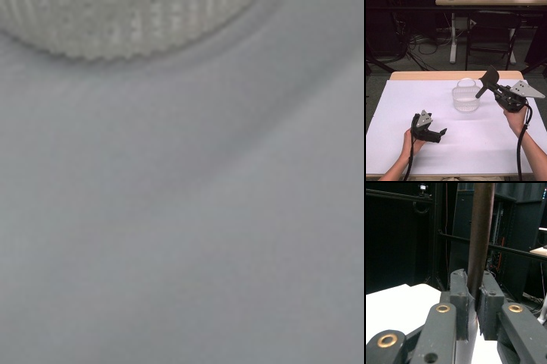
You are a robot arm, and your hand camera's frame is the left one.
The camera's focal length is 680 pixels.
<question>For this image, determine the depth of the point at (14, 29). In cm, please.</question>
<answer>Roughly 24 centimetres.</answer>
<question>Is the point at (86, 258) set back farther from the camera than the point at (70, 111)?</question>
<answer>No</answer>
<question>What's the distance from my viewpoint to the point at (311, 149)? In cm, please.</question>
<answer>I'd estimate 21 centimetres.</answer>
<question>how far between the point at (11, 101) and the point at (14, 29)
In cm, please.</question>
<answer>~3 centimetres</answer>
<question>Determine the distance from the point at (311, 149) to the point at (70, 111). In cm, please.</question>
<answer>It's about 8 centimetres.</answer>
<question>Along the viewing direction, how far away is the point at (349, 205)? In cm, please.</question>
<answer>About 20 centimetres from the camera.</answer>
